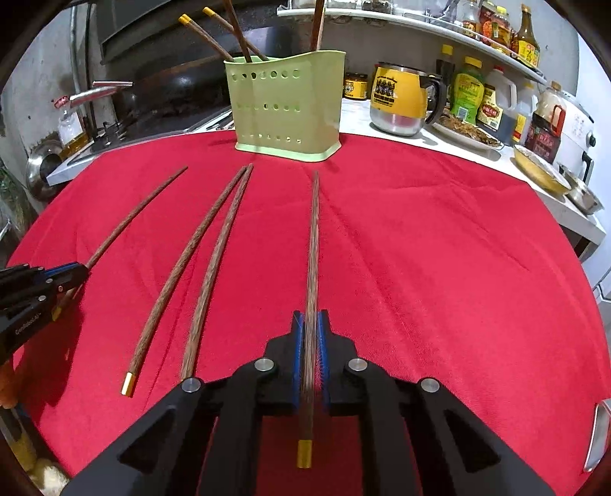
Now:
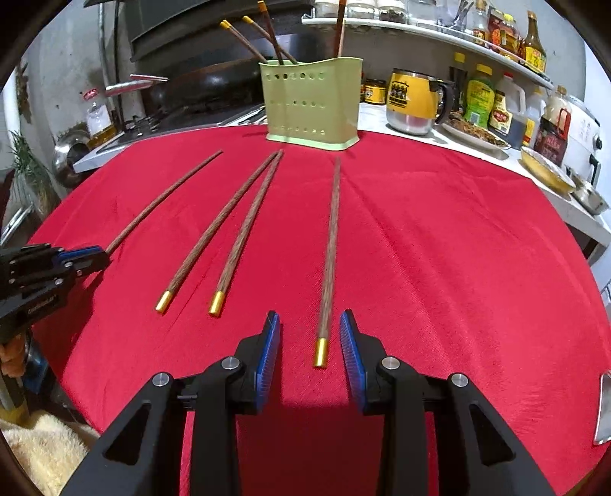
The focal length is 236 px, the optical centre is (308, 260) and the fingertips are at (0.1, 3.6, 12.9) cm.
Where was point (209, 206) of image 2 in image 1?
[174, 238]
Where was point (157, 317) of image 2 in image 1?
[127, 395]
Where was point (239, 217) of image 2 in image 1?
[207, 250]
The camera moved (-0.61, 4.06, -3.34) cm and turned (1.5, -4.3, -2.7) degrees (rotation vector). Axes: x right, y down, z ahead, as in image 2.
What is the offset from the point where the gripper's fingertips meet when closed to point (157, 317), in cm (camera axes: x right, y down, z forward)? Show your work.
In image 1: (127, 395)
Lens distortion: too large to triangulate
Depth by eye ≈ 13.4 cm
Right of the camera ≈ -10.3 cm
Down from the camera ≈ 3.9 cm
Offset = (right, down, depth) - fingertips = (-10.3, 3.9, 13.4) - (0.1, 3.6, 12.9) = (-10.4, 0.3, 0.5) cm
Is that point where the fingertips would close? no
